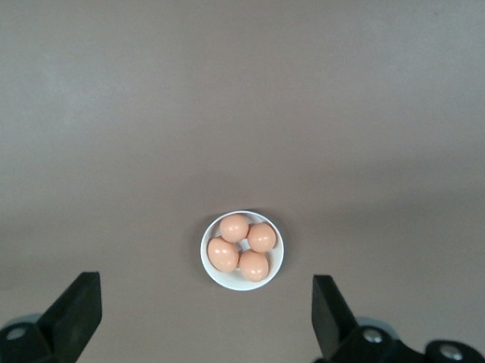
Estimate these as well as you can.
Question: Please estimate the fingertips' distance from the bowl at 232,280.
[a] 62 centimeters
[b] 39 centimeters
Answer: b

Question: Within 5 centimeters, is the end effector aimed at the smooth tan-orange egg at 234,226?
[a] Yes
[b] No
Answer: b

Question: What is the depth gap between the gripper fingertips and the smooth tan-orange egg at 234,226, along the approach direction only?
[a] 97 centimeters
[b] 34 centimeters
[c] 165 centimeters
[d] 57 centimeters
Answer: b

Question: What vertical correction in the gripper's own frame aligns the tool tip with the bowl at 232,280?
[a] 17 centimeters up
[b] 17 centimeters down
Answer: b

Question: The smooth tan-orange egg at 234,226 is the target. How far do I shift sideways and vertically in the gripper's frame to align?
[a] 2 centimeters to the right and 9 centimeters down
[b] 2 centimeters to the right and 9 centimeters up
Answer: a

